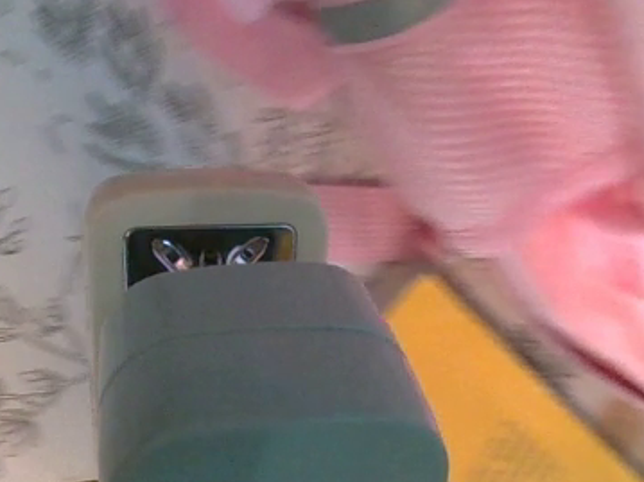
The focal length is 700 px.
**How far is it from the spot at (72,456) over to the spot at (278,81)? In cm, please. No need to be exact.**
13

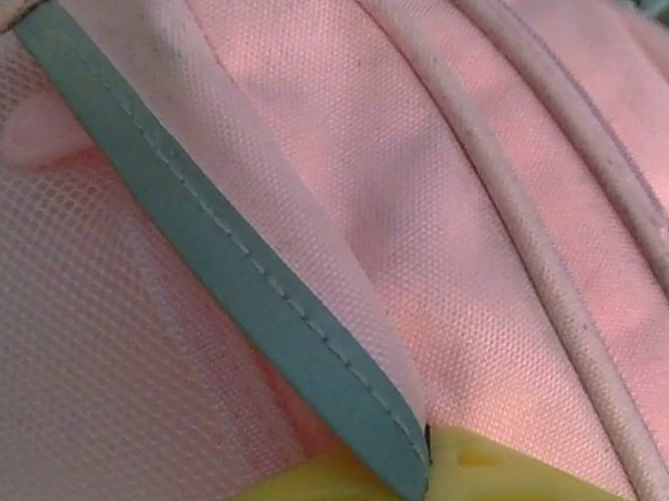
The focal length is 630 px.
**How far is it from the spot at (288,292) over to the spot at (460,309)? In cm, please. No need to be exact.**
3

